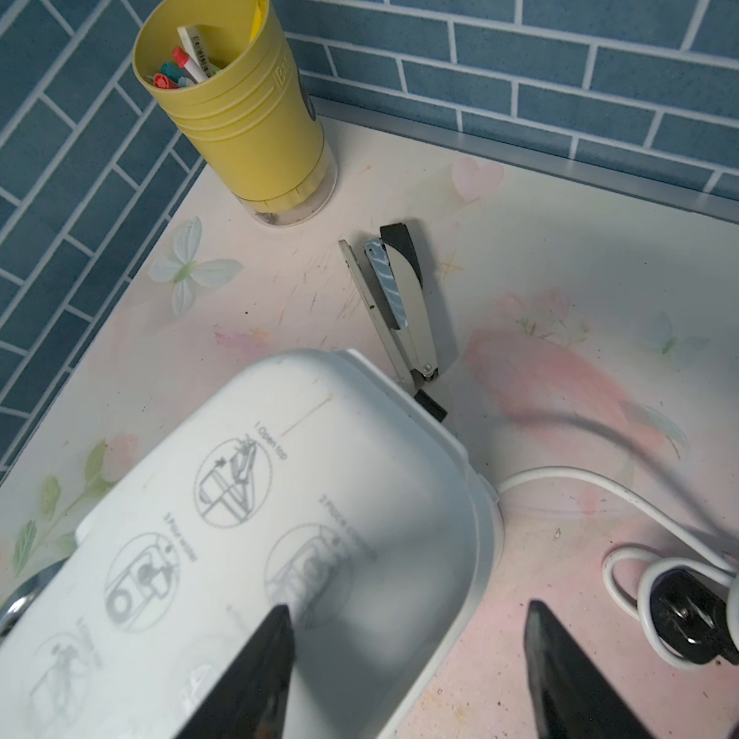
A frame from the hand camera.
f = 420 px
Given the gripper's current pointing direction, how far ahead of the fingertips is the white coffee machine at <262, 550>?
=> 0.015 metres
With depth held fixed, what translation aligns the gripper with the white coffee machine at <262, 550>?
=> Left: 0.036 metres, up: 0.004 metres
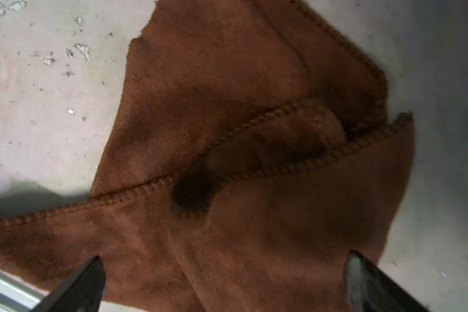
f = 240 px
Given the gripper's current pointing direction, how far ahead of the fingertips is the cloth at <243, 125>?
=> 0.059 metres
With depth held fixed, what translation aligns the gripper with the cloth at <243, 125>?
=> Right: 0.013 metres, up: 0.027 metres
